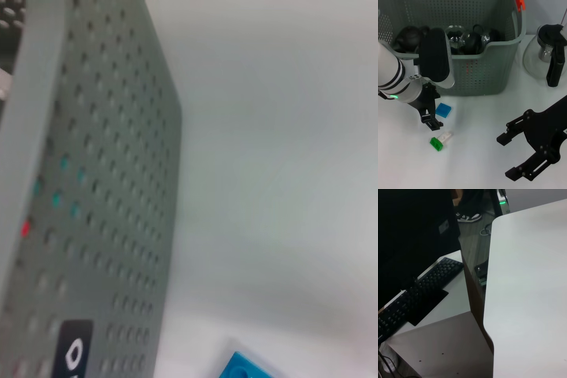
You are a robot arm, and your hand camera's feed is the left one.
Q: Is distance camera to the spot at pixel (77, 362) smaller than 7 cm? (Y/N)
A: N
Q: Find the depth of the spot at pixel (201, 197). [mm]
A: 250 mm
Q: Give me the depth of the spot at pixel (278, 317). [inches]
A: 8.8 in
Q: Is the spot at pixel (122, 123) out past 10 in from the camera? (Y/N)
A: N
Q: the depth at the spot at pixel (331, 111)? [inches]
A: 9.9 in
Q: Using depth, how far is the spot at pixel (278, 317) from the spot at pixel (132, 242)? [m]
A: 0.089 m
